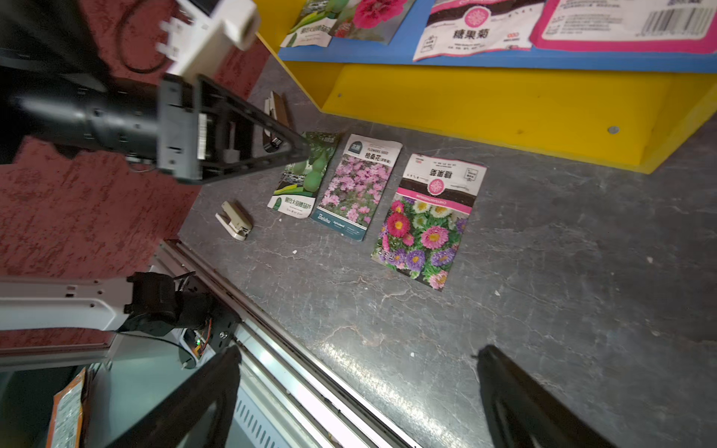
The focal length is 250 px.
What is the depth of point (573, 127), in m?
0.30
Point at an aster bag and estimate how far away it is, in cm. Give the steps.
Position in the image: (431, 206)
Edge pixels: (406, 275), (447, 159)
Size in pixels = √((447 - 406)² + (275 - 159)²) = 123 px
Real size ≈ 17.1 cm
Distance from the camera = focal length · real size / size in pixels = 250 · 17.1 / 123 = 34.8 cm
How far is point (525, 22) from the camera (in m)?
0.22
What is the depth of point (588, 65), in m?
0.20
